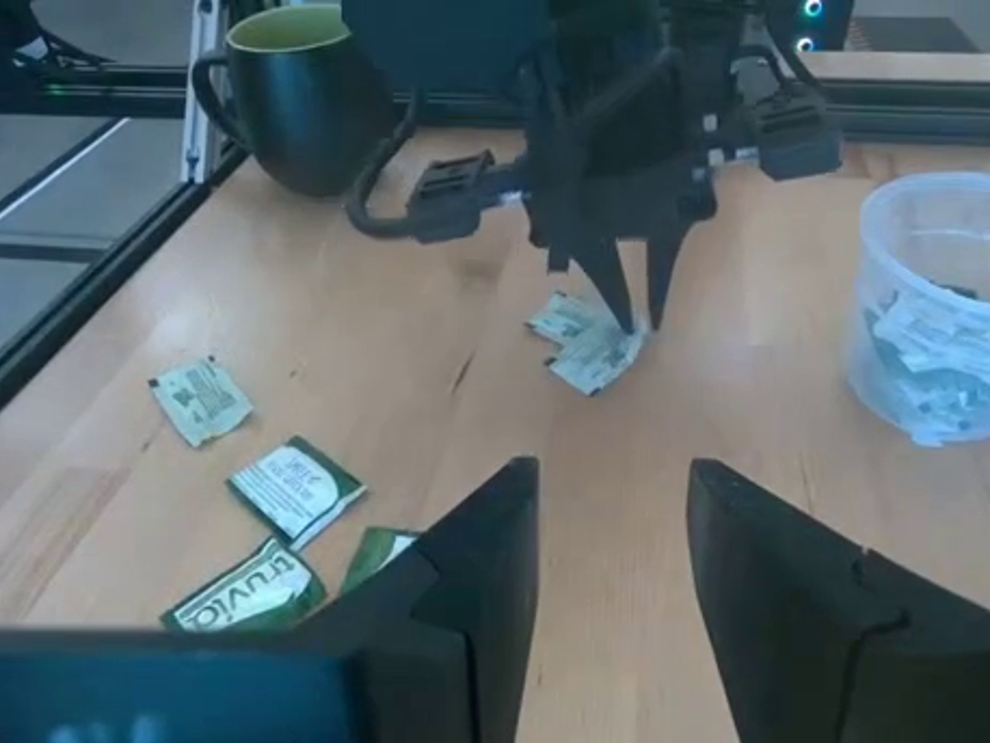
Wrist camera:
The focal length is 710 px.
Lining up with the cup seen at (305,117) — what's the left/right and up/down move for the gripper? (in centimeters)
16.3 centimeters to the left, 5.8 centimeters up
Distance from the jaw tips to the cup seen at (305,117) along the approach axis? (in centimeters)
37.8 centimeters
